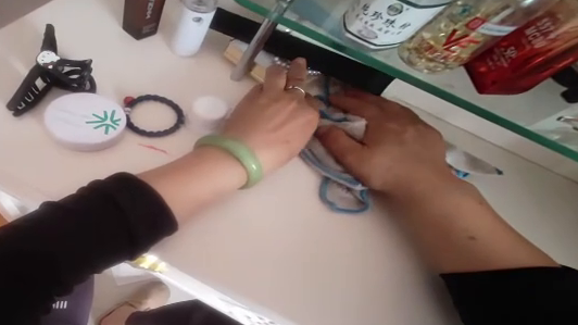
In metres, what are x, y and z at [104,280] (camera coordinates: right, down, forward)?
(-0.472, 0.417, 0.795)

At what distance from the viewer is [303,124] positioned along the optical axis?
34.3 centimetres

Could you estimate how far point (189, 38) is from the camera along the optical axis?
388 millimetres

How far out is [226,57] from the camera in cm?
42.8

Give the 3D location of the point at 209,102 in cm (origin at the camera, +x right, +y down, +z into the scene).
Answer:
(-7.3, -7.6, 34.5)

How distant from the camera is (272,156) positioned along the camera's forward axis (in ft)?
1.04

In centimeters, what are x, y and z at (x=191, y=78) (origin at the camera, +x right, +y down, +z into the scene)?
(-10.2, -12.2, 39.7)

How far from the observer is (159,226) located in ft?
0.76

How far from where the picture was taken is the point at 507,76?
36.8cm

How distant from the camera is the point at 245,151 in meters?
0.28

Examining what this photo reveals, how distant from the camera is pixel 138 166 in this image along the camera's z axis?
0.30 meters

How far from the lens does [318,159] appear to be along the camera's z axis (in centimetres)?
39.4
